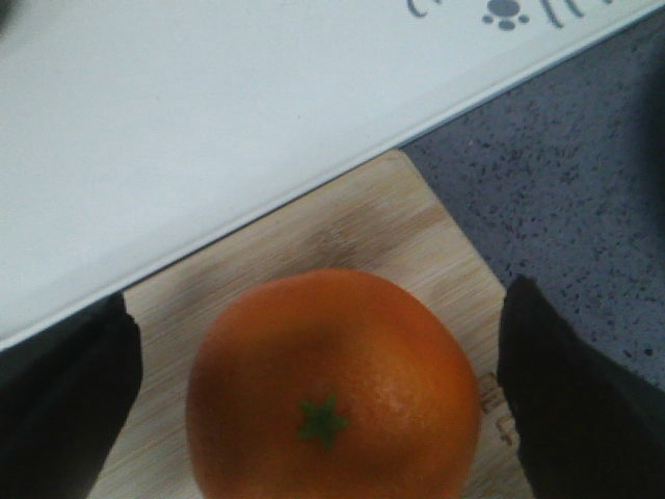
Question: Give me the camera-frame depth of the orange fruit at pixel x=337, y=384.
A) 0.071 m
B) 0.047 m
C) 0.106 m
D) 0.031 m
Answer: C)

